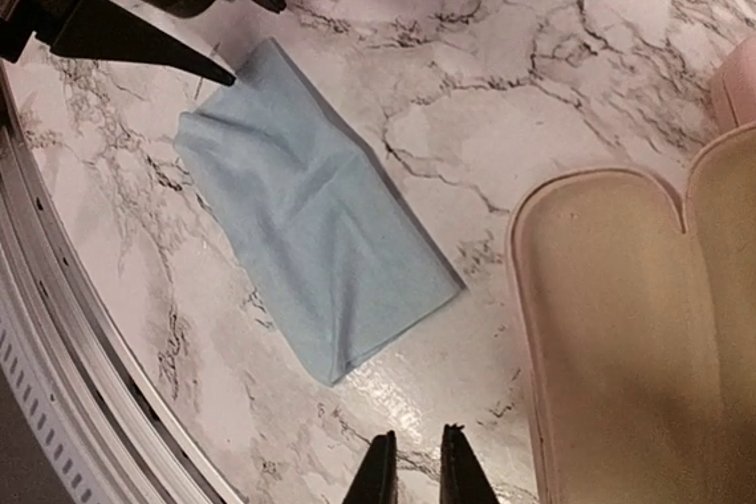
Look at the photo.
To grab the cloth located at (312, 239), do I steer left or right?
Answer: Going by the photo, left.
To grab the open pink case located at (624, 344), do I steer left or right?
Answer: Going by the photo, right.
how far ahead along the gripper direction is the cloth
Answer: Roughly 9.0 centimeters ahead of the tips.
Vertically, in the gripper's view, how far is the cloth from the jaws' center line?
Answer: About 0.7 centimeters up.
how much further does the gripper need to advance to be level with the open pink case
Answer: 4.0 centimeters more.
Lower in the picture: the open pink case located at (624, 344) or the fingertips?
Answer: In the picture, the fingertips appear lower than the open pink case located at (624, 344).
